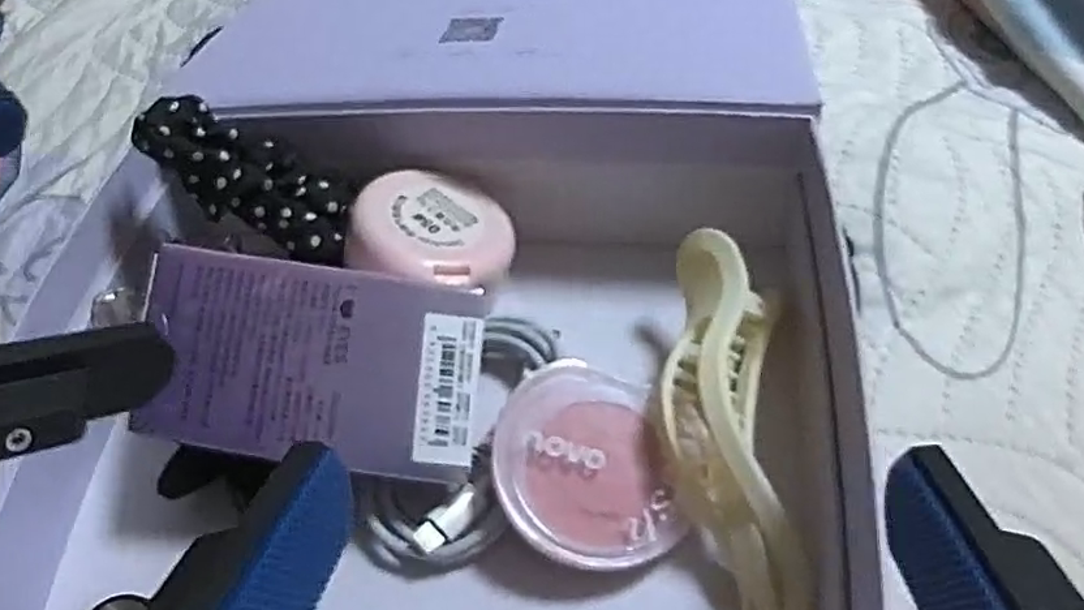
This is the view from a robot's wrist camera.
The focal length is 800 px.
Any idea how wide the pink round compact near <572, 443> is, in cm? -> Roughly 4.2 centimetres.
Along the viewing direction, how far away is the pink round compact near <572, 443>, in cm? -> Depth: 19.3 centimetres.
